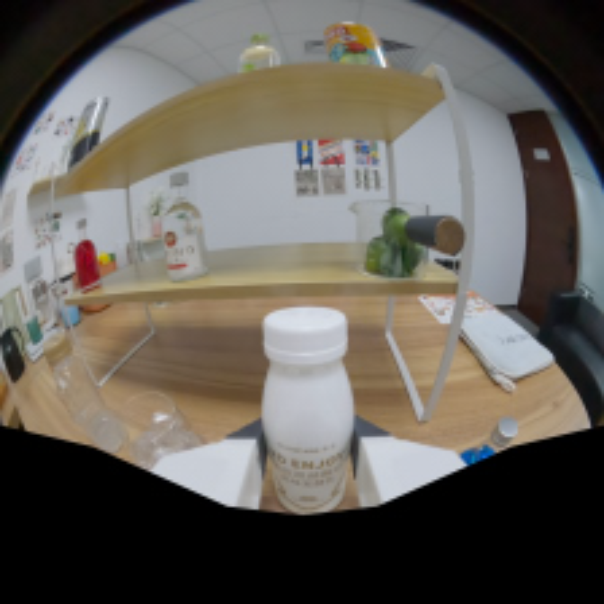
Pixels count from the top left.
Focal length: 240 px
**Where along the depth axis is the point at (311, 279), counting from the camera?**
0.168 metres

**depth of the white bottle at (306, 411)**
0.087 metres

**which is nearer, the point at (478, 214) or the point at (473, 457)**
The point at (473, 457)

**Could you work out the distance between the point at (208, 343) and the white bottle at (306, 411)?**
0.356 metres

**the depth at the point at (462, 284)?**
0.145 metres

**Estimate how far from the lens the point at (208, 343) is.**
0.399 metres

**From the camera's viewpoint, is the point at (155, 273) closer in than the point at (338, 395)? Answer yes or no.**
No

